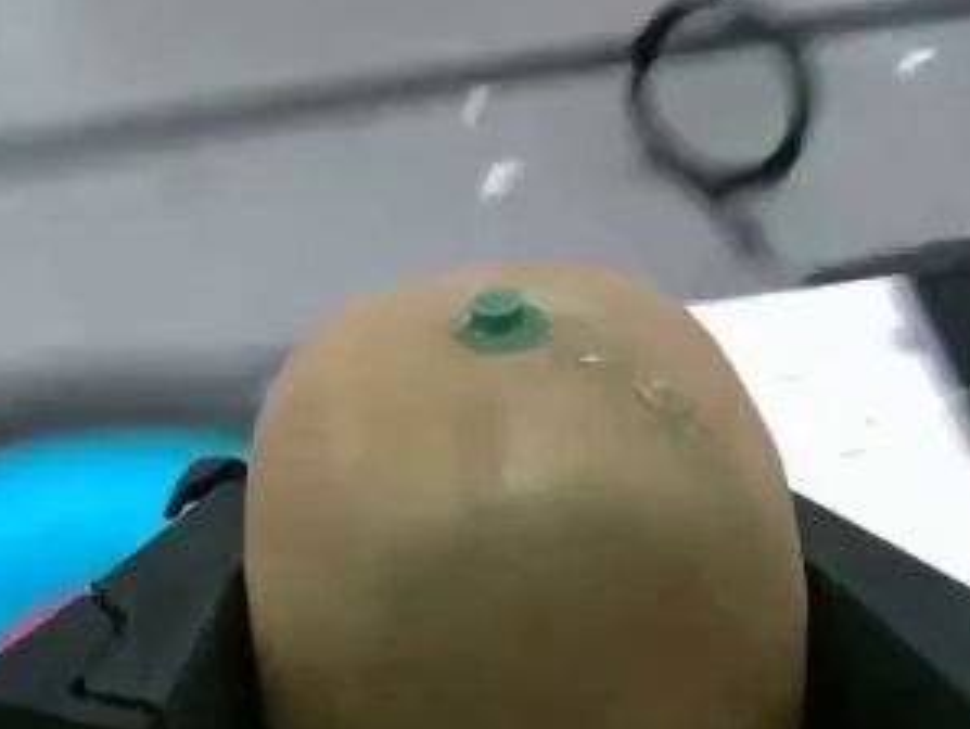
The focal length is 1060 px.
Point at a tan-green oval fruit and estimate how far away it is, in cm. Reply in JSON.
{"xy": [522, 564], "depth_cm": 7.2}
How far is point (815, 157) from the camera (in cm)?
162.4
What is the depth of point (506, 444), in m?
0.075
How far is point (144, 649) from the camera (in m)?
0.067
